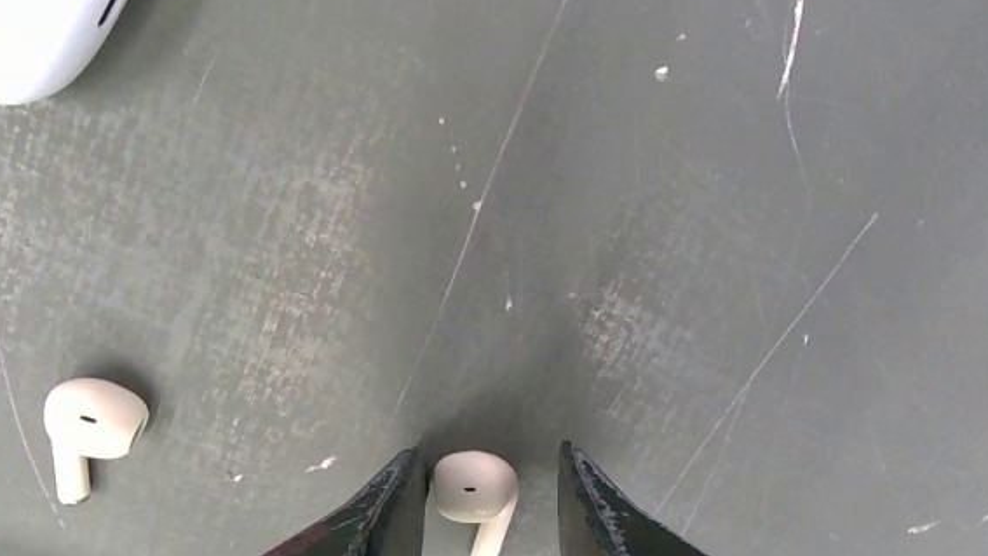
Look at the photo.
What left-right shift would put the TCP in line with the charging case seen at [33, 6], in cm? It comes to 6.6cm to the left.
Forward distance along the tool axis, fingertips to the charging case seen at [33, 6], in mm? 25mm.
